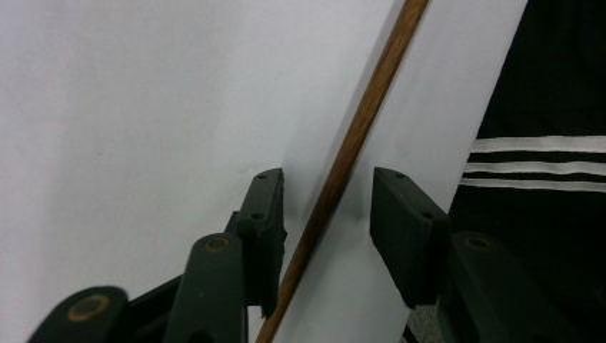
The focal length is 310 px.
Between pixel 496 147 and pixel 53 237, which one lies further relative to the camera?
pixel 496 147

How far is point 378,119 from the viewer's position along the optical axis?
0.11 m

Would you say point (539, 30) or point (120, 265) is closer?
point (120, 265)

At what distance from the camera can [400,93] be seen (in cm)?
10.9

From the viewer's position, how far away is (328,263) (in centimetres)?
12.0

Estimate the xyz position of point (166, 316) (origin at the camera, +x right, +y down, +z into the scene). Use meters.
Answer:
(-0.028, 0.030, 0.064)

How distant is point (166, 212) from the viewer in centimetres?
11.7

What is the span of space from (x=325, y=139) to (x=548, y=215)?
0.597 feet

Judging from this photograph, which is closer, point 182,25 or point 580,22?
point 182,25

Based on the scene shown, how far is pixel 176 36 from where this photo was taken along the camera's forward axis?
10.7cm

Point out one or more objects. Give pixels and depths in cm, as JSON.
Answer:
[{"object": "brown chopstick", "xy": [340, 160], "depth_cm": 11.3}]

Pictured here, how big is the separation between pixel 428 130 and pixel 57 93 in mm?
134

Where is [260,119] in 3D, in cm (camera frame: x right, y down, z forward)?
(-1.5, -1.9, 11.1)

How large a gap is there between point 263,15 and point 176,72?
0.119ft

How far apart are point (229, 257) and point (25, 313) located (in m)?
0.12

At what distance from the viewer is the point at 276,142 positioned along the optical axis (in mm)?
112

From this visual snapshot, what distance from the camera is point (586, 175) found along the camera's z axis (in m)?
0.17

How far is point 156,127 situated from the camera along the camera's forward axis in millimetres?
112
